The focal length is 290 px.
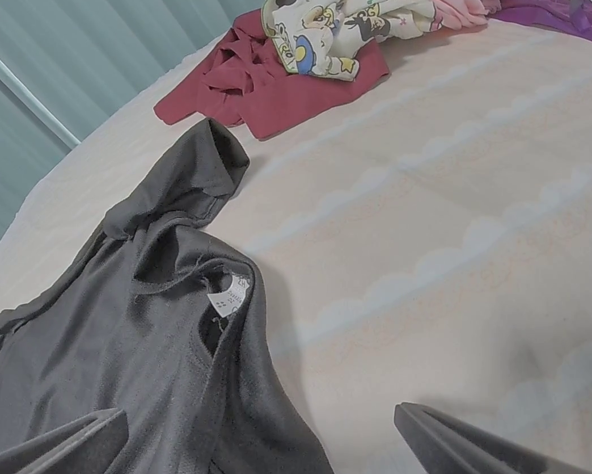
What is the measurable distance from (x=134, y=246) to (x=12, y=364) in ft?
0.829

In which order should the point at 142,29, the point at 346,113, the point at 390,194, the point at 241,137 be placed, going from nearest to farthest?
the point at 390,194 < the point at 346,113 < the point at 241,137 < the point at 142,29

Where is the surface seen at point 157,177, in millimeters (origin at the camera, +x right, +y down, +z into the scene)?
(-118, -53, 233)

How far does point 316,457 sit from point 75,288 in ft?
1.061

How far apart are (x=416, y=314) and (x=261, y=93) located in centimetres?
24.0

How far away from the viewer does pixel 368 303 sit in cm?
14.5

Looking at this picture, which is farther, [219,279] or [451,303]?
[219,279]

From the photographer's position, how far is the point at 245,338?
147 millimetres

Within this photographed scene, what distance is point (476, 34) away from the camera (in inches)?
10.97

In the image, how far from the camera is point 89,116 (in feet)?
4.326

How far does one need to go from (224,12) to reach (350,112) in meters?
1.441

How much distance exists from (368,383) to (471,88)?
0.803 feet

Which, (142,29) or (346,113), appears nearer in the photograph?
(346,113)

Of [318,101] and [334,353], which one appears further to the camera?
[318,101]

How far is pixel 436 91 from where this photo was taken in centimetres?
23.5

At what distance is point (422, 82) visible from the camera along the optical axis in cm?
25.2

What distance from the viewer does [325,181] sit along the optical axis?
216mm

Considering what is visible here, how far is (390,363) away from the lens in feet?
0.401

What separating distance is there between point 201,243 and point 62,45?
167.0cm

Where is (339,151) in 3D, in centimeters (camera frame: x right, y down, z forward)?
(3.5, -6.7, 23.2)

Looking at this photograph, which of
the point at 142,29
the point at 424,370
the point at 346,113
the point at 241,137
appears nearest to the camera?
the point at 424,370

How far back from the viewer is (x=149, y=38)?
1190 mm

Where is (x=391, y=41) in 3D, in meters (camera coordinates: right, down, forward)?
(0.127, -0.248, 0.337)
